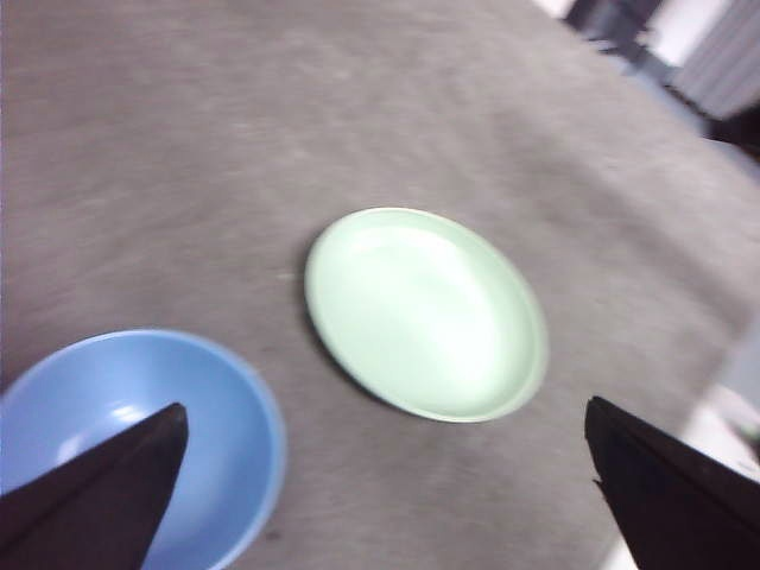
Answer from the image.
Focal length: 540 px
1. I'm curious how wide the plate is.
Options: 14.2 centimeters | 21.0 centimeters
21.0 centimeters
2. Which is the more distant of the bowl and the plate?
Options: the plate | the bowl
the plate
